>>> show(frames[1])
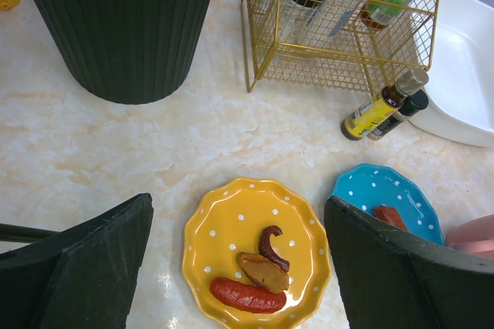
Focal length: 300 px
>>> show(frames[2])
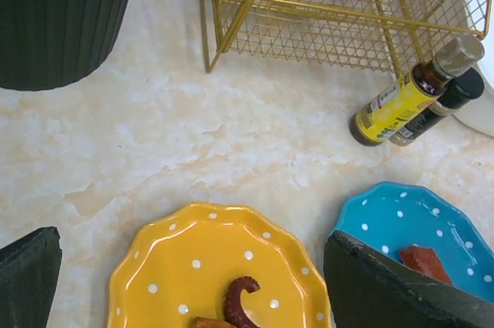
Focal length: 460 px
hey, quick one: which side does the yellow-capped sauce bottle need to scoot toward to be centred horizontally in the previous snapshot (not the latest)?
Left
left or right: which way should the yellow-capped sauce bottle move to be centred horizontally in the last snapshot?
Left
